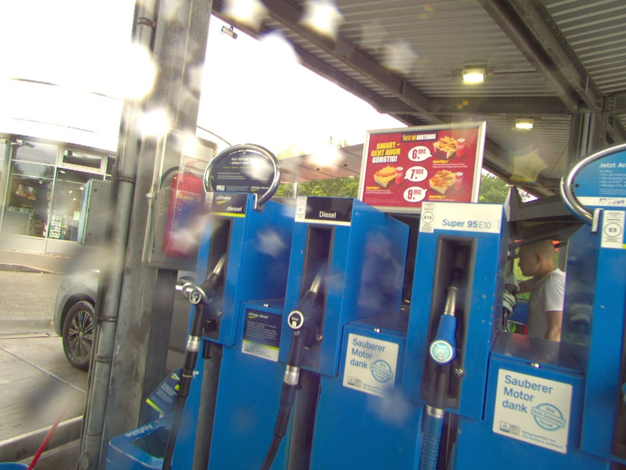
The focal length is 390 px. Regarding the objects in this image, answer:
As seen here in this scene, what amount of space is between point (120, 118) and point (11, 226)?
47.5ft

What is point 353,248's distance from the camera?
45.2 inches

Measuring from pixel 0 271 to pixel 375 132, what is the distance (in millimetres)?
10812

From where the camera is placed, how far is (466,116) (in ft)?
3.78

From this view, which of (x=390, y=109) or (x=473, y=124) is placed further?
(x=390, y=109)

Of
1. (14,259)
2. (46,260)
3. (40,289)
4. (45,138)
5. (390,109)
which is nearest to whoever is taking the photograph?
(390,109)

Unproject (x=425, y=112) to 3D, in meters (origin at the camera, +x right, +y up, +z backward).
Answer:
(0.40, 0.42, -1.41)

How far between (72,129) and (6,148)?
4387mm

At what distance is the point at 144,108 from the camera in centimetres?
202

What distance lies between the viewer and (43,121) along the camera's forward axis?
12.4m

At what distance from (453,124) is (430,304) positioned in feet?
3.94

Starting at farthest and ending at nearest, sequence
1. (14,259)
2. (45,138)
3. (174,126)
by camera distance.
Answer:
(45,138)
(14,259)
(174,126)

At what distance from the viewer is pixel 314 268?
1.82 m

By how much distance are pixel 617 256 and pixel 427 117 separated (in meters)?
0.73

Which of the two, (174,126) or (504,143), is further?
(174,126)

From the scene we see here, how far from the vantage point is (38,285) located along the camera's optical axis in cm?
793

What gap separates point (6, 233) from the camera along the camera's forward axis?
1275 cm

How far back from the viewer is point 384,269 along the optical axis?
4.73 feet

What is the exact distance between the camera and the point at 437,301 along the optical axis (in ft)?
7.60

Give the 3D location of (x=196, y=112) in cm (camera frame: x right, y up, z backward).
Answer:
(-60, 60, -197)

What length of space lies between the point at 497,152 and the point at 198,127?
4.53 feet

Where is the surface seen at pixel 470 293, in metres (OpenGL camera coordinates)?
(0.91, -0.33, -2.27)

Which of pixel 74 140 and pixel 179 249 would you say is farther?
pixel 74 140
